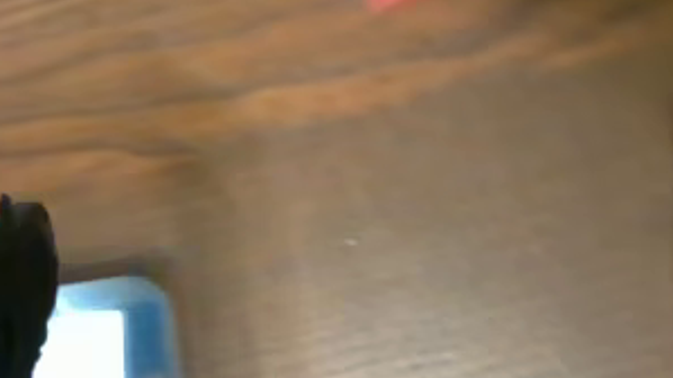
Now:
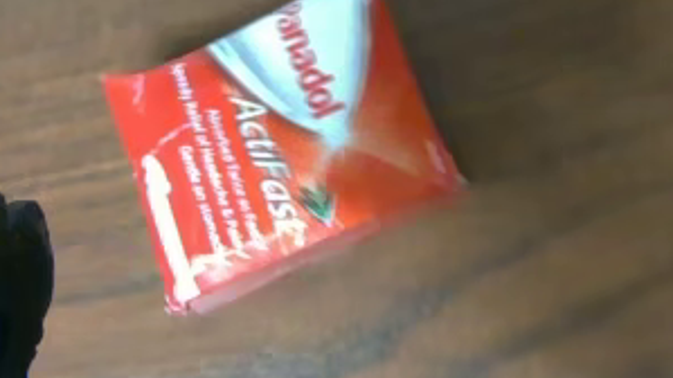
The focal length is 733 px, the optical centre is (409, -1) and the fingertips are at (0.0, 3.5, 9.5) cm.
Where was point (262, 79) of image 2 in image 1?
out of view
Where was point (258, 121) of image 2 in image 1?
out of view
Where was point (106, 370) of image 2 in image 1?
[313, 59]
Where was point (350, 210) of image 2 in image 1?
out of view
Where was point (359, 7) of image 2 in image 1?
out of view
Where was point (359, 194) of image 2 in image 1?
out of view
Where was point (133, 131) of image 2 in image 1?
out of view
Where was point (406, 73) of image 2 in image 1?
out of view
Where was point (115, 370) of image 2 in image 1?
[320, 59]
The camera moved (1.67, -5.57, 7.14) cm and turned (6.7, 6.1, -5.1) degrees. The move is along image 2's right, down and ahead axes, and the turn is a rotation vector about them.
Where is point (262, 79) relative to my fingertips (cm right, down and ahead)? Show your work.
Same point in image 1: out of view, so can't triangulate
Depth by eye ≈ 20.4 cm
Right of the camera = (x - centre x) × depth / focal length = (262 - 409) × 20.4 / 733 = -4.1 cm
Down from the camera = (y - centre y) × depth / focal length = (79 - (-1)) × 20.4 / 733 = 2.2 cm
Offset = (right, down, depth) - fingertips = (-4.1, 2.2, 20.4) - (0.0, 3.5, 9.5) = (-4.1, -1.3, 10.9) cm
Would the fingertips close on that exact spot? no
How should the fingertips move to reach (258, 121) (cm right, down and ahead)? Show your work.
Same point in image 1: out of view, so can't triangulate
Depth by eye ≈ 20.0 cm
Right of the camera = (x - centre x) × depth / focal length = (258 - 409) × 20.0 / 733 = -4.1 cm
Down from the camera = (y - centre y) × depth / focal length = (121 - (-1)) × 20.0 / 733 = 3.3 cm
Offset = (right, down, depth) - fingertips = (-4.1, 3.3, 20.0) - (0.0, 3.5, 9.5) = (-4.1, -0.2, 10.5) cm
Would the fingertips close on that exact spot? no
